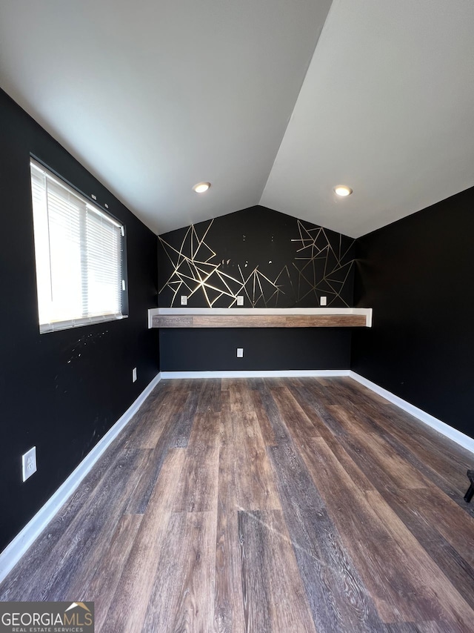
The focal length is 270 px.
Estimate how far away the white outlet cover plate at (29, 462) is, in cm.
123.9
